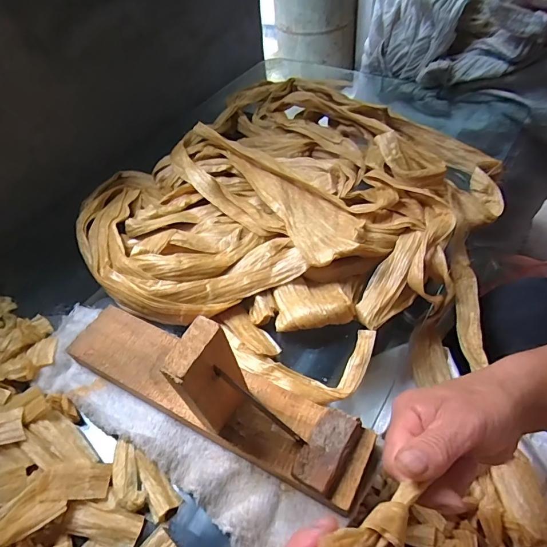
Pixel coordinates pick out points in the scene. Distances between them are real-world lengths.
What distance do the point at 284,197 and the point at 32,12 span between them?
35.5 centimetres

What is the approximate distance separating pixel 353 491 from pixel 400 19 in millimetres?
757

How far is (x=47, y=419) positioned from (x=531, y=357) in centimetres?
38.7

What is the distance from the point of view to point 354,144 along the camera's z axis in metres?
0.551

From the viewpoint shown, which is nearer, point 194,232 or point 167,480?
point 167,480

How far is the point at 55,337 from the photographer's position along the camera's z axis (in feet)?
1.308

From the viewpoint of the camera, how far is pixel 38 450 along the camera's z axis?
32.4cm

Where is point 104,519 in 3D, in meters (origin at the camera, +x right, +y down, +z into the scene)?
(-0.122, 0.179, 0.296)

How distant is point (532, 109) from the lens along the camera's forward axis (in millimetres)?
640

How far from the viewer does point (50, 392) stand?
1.211 feet

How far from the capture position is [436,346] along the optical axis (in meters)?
0.442

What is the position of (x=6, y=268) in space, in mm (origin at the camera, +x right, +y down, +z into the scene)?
(-325, -7, 496)

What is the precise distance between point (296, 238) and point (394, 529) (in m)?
0.268

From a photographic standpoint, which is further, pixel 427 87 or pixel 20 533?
pixel 427 87

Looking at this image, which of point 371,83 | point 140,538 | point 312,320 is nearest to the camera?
point 140,538

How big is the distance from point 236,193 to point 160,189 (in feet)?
0.344

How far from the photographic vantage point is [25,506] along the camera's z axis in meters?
0.287

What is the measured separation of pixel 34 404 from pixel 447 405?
1.049 ft

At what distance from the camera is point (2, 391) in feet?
1.179

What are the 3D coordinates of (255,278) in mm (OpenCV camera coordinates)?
(-18, 5, 406)

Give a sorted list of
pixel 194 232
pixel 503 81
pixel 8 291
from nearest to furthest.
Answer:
pixel 194 232, pixel 8 291, pixel 503 81

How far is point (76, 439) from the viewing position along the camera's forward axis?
337mm

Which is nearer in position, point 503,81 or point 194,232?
point 194,232
